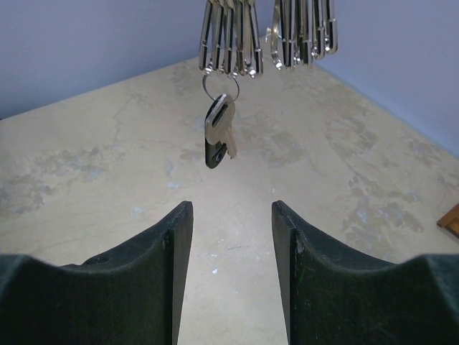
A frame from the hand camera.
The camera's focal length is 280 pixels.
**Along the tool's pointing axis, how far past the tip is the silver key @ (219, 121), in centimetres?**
Approx. 3 centimetres

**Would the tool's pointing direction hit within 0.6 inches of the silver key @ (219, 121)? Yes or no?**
No

